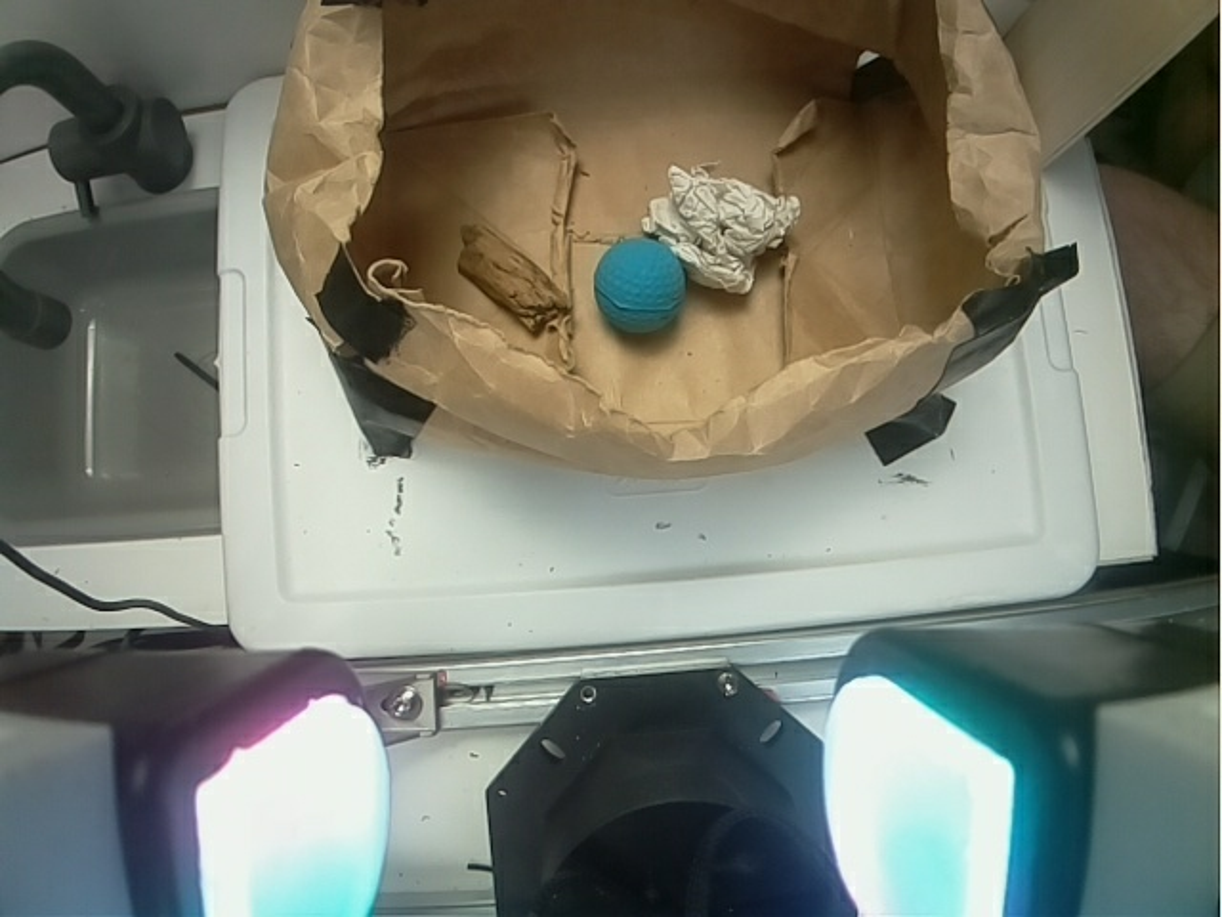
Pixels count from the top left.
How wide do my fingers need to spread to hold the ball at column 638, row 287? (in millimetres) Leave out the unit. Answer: 39
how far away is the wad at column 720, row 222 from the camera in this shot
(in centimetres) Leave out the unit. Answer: 27
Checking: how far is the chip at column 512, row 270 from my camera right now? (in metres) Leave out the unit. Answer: 0.28
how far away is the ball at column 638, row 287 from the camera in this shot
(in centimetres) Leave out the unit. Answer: 27
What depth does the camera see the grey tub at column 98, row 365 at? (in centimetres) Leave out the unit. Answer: 35
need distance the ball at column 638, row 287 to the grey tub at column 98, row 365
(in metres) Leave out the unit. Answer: 0.32
